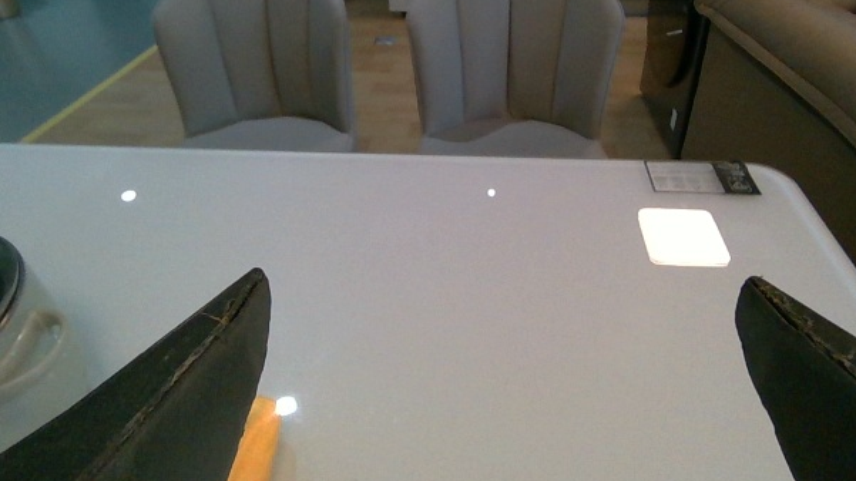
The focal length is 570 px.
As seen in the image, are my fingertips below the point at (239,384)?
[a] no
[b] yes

[a]

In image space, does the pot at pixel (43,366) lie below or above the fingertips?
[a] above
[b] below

[b]

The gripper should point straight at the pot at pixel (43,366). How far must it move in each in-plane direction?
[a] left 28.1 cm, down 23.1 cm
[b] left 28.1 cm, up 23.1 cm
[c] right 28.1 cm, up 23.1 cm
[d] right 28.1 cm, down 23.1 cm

[a]

